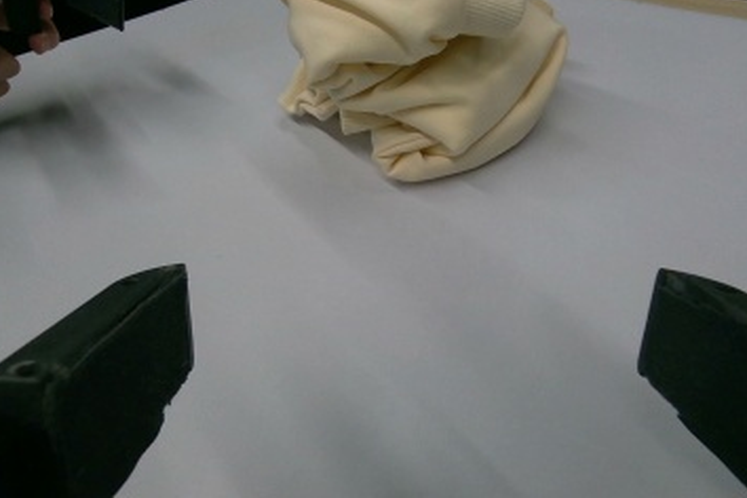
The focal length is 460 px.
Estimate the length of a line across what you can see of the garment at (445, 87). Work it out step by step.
True size ≈ 15.5 cm
Edge pixels: (290, 87), (553, 87)
Size in pixels = 553 − 290 = 263 px
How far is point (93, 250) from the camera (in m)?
0.233
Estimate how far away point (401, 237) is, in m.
0.207
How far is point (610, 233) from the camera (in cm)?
19.3
